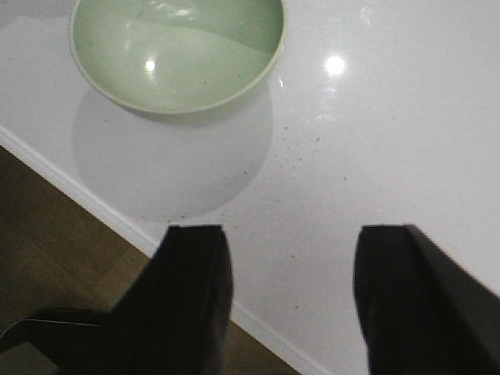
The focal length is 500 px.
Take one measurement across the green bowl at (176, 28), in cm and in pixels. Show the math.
Actual size ~ 12.8 cm
Opposite edges: (71, 27), (283, 27)
Size in pixels = 283 - 71 = 212 px
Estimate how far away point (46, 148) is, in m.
0.337
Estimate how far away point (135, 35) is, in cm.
34.8
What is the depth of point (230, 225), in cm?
31.7
